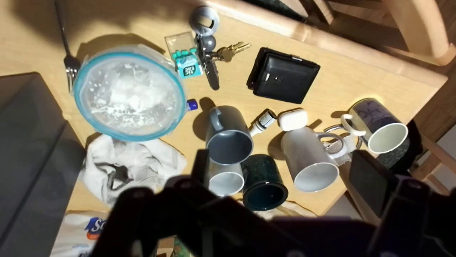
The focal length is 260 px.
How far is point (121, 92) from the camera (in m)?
0.39
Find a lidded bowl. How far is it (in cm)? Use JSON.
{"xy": [129, 96], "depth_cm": 39.6}
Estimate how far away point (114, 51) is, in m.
0.35
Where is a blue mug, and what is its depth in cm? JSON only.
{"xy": [265, 182], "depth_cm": 56.2}
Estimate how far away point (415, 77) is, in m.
0.54
